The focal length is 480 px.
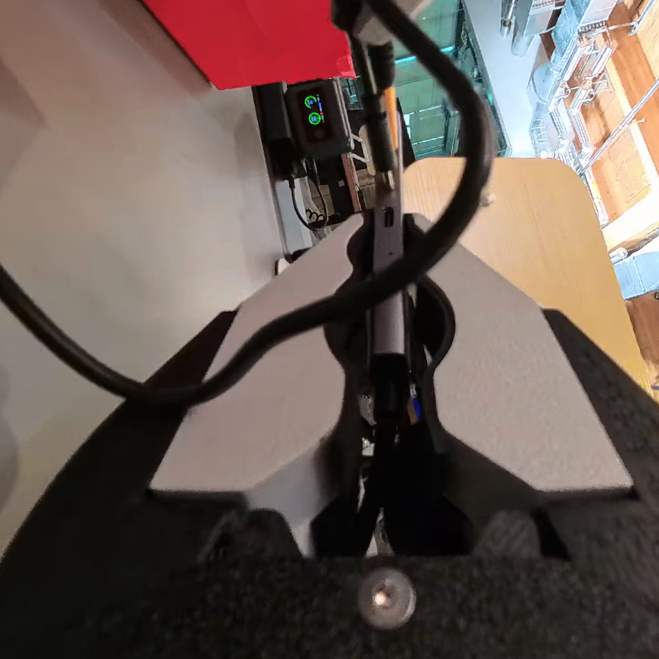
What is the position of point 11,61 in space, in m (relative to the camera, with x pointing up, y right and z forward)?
(0.083, -0.095, 0.152)

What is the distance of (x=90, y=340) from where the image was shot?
0.166m

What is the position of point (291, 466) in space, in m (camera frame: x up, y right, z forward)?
(-0.018, -0.004, 0.071)

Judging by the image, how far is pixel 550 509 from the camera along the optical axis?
0.062 m

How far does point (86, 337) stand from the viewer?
164 millimetres

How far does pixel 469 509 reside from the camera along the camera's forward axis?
7.6 centimetres

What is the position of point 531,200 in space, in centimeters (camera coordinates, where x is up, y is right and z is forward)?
(12.4, 19.6, 42.2)

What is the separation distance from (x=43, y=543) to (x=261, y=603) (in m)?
0.030

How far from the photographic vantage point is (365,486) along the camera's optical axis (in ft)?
0.315

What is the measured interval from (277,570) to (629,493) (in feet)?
0.149

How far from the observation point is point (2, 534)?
12.4cm

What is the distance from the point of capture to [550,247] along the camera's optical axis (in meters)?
0.421

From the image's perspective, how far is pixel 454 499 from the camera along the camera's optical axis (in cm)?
7.5

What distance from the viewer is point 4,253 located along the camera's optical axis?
5.41 inches
